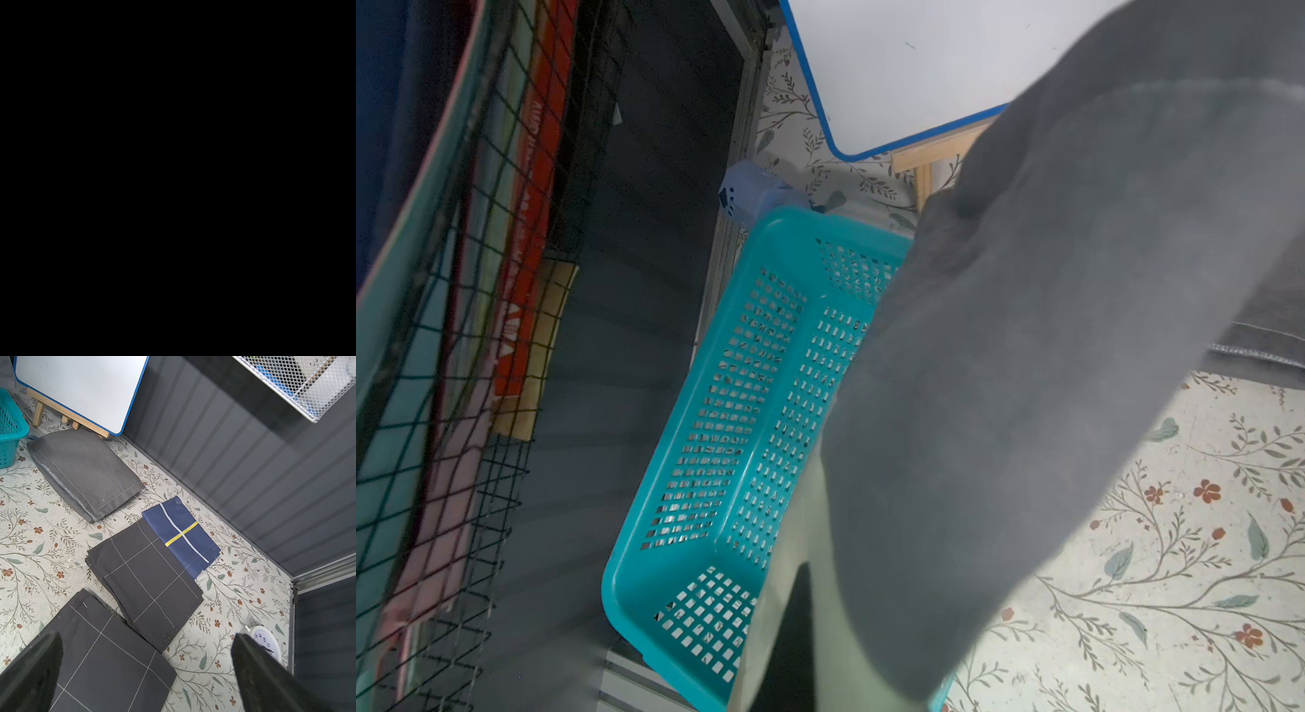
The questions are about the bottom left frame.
- How far past the fingertips, in the pointing direction, is the dark checked pillowcase at x=107, y=664, in inches?
- about 5.6in
- how far should the hand go to the side and up or down to be in front of the dark checked pillowcase at x=107, y=664
Report lengths in inches.
- 2.8in to the left, then 9.7in down
